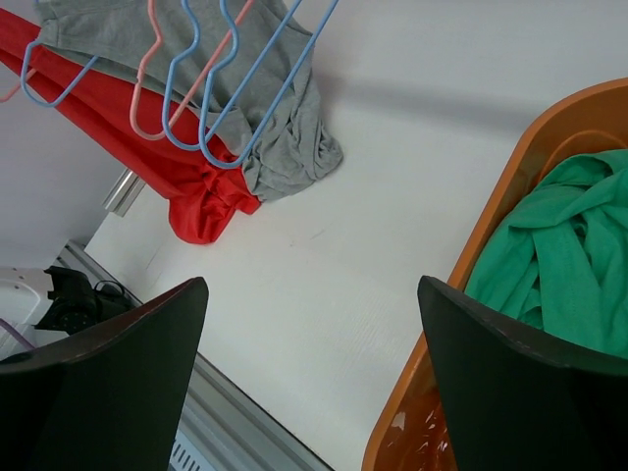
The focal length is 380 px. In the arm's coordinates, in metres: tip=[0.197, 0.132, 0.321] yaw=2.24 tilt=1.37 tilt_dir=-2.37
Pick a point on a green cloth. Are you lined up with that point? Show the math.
Green cloth: pixel (550, 269)
Going straight down, the gripper lands at: (441, 377)
Error right in the image ≈ 0.106 m
Error up in the image ≈ 0.052 m
Image right, in the arm's axes = (cos(yaw), sin(yaw)) = (cos(2.24), sin(2.24)) = (-0.620, 0.784)
Image up, in the arm's axes = (-sin(yaw), cos(yaw)) = (-0.784, -0.620)
Move = error right × image right + error up × image up = 0.106 × (-0.620, 0.784) + 0.052 × (-0.784, -0.620) = (-0.106, 0.051) m
Goal = tip + move = (0.197, 0.132) + (-0.106, 0.051) = (0.091, 0.183) m
Distance to move = √((-0.106)² + 0.051²) = 0.118 m
Lined up (within 0.02 m)? 0.118 ≥ 0.02, so no
